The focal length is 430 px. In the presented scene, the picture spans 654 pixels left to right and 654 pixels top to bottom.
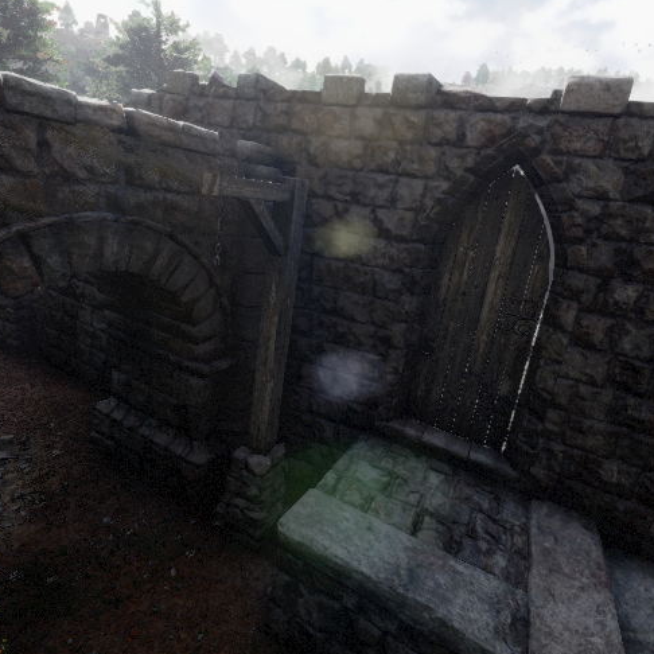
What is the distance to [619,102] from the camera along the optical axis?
4.11 m

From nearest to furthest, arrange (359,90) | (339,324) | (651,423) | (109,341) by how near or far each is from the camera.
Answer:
(651,423), (359,90), (339,324), (109,341)

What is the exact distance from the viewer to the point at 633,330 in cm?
462

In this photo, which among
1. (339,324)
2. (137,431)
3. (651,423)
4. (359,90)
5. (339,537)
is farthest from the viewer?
(137,431)

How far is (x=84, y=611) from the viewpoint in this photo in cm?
488

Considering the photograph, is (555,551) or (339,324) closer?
(555,551)

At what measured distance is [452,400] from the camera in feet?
20.2

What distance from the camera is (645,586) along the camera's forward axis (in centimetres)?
465

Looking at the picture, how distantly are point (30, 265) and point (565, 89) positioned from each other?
5520 mm

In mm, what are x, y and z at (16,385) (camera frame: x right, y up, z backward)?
(-5998, -1100, -8760)

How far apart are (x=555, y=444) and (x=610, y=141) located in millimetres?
3544

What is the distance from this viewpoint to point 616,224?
14.6 feet

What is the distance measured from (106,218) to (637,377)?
5.86 meters

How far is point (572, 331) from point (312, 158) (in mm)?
4034

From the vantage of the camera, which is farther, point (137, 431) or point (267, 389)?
point (137, 431)

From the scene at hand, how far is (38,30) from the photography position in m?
13.2

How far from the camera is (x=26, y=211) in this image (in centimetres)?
369

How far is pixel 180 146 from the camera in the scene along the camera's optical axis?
4748 mm

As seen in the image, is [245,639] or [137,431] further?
[137,431]

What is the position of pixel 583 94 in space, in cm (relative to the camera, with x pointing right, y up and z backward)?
(269, 244, -423)

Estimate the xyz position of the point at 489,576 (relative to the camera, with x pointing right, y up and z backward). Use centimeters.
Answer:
(156, -238, -424)

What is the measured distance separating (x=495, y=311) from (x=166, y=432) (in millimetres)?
5082

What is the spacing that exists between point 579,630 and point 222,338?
502 centimetres
